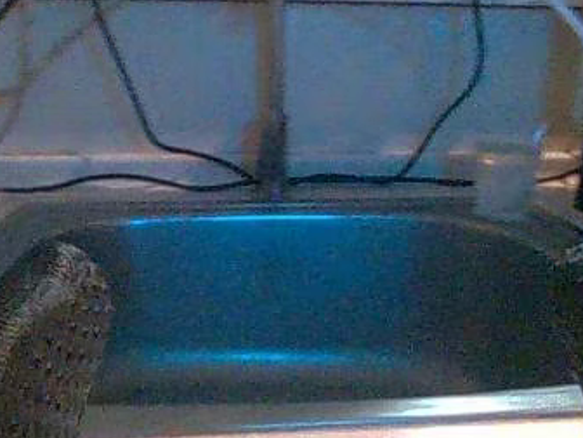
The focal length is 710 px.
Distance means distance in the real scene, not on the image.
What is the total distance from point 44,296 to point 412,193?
2.277 feet

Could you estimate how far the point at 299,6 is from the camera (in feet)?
2.363

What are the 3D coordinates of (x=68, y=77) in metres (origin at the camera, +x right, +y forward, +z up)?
(-0.227, 0.711, 0.143)

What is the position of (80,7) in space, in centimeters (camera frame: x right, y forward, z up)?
(-20.7, 68.7, 20.7)

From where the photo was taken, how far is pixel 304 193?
749mm

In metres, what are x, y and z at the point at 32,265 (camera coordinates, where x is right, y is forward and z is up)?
(-0.034, 0.091, -0.006)

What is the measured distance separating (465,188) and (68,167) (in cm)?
42.8

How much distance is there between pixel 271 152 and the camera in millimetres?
714

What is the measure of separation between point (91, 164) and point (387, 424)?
0.496 metres

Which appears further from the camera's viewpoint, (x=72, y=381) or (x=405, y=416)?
(x=405, y=416)

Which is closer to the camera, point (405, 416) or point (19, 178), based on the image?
point (405, 416)

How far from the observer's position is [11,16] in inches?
26.75

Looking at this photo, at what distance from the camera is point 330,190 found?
0.763m

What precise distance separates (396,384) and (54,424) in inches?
25.72

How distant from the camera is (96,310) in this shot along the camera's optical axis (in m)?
0.098

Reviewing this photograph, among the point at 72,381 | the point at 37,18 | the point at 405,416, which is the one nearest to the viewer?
the point at 72,381

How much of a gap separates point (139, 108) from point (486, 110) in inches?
14.83

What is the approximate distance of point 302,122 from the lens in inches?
30.19

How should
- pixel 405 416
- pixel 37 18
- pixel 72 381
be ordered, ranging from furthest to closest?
pixel 37 18 > pixel 405 416 > pixel 72 381

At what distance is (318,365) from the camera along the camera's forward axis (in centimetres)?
72.0

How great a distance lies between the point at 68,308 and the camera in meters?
0.088

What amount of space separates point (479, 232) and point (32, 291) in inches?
24.66

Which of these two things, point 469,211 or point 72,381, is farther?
point 469,211
